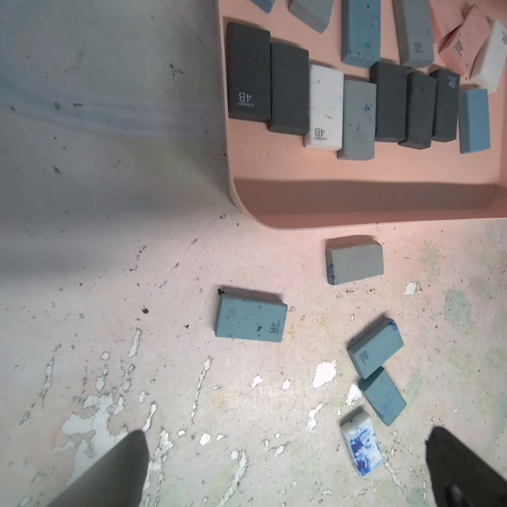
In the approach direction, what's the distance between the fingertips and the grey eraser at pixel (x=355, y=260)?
12.6 cm.
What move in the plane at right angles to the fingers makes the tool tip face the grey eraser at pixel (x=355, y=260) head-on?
5.1 cm to the right, 0.1 cm up.
